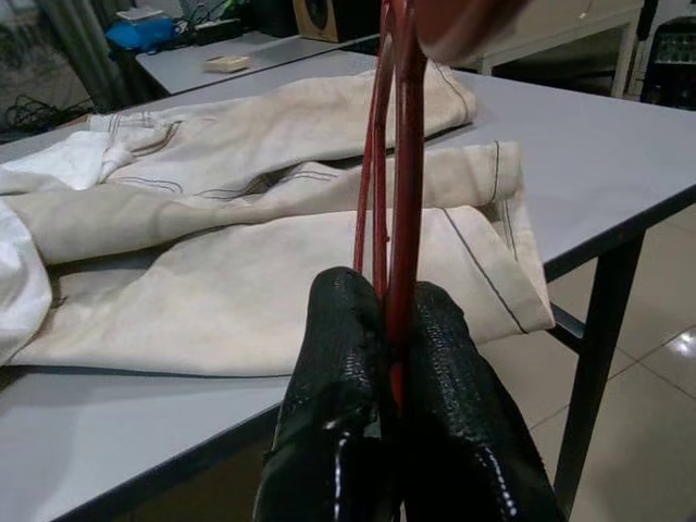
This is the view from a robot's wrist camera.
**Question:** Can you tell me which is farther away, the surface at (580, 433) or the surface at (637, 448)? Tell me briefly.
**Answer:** The surface at (637, 448), I'd say.

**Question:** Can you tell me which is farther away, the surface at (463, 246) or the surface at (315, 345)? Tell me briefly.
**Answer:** The surface at (463, 246), I'd say.

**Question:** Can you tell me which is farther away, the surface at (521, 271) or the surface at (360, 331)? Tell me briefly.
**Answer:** The surface at (521, 271), I'd say.

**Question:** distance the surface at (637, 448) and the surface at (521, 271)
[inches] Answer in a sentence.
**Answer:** It's about 35.9 inches.

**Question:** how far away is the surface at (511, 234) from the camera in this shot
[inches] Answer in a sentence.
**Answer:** It's about 8.8 inches away.

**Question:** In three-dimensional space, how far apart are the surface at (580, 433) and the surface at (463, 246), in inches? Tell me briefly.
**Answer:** Close to 19.6 inches.

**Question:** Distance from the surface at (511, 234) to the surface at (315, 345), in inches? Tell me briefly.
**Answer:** Best guess: 7.2 inches.

